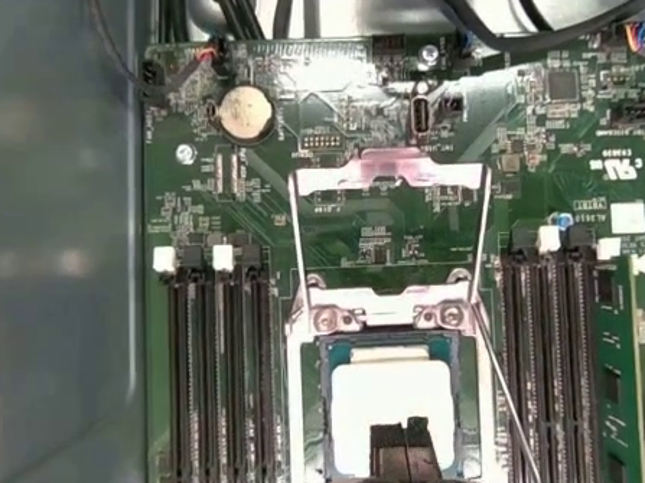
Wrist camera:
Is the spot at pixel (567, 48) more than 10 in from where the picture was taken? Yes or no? No.
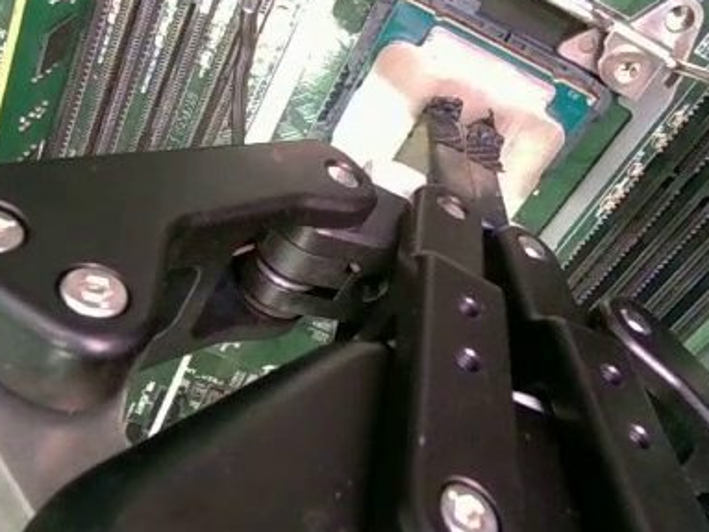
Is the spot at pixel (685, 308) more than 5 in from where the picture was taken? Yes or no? Yes.
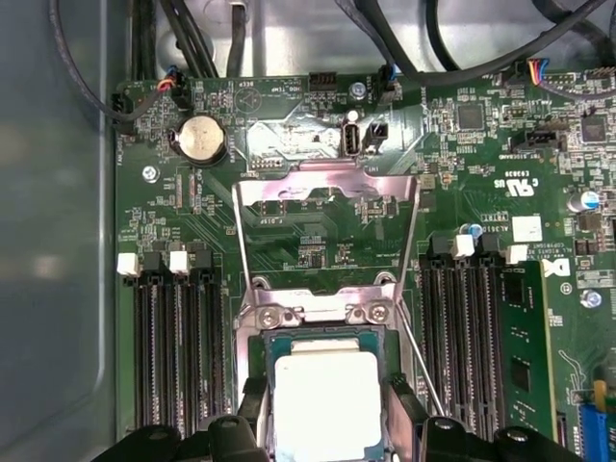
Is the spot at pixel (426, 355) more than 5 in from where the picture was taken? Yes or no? Yes.
